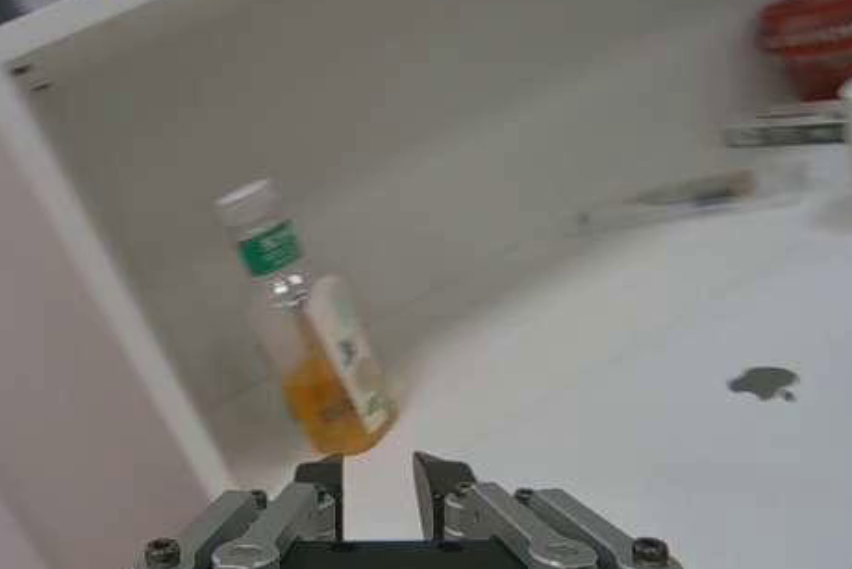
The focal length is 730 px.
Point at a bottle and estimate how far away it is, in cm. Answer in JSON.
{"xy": [306, 323], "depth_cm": 47.1}
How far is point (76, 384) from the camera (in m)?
0.696
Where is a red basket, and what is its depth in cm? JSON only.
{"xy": [825, 45], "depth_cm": 67.8}
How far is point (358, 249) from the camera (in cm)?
68.9
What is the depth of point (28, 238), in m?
0.648
